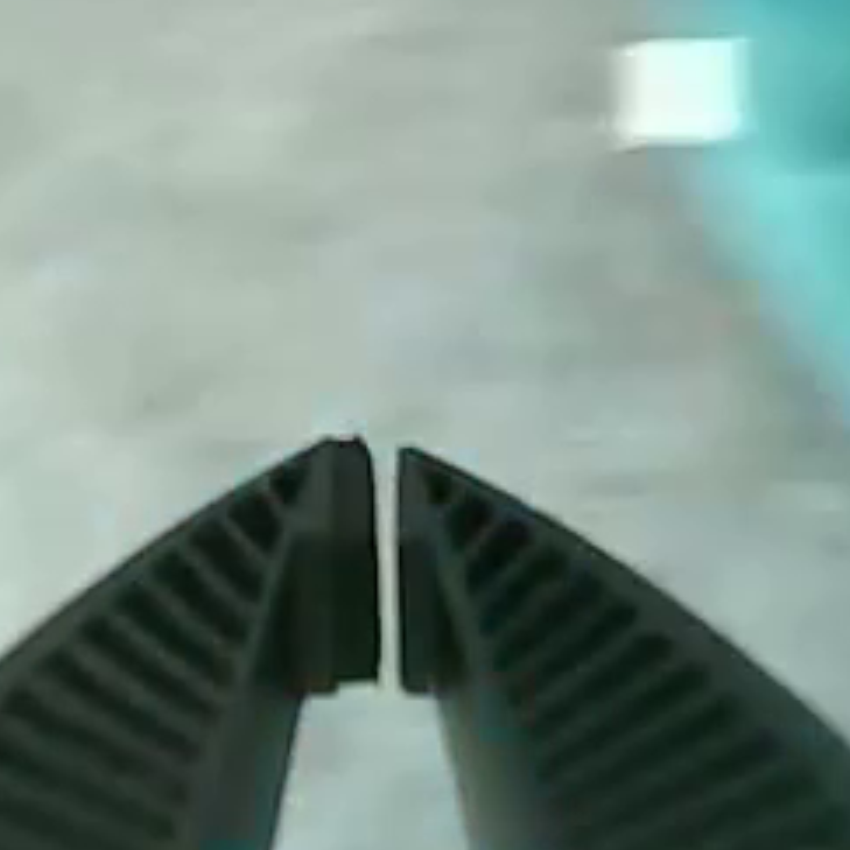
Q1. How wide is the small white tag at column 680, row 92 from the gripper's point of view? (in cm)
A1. 1.9

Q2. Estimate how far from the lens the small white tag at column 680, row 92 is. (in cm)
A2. 21.0

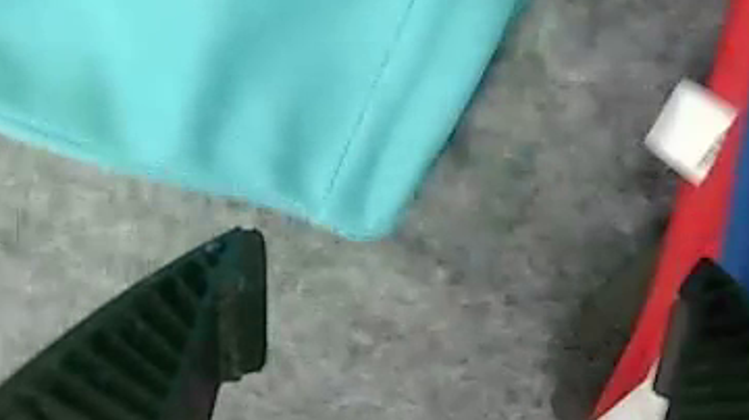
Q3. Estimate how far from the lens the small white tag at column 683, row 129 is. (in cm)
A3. 18.2

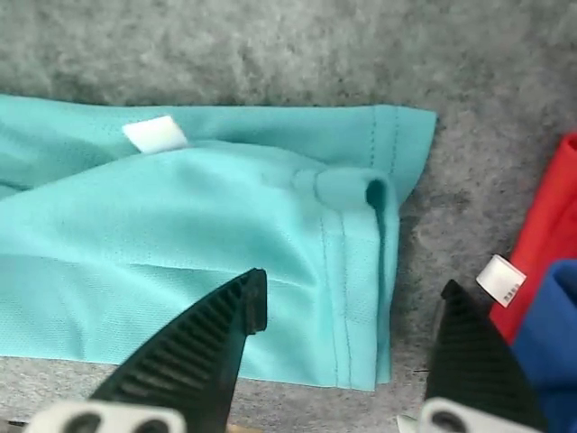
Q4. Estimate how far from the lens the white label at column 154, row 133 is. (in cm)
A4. 12.9

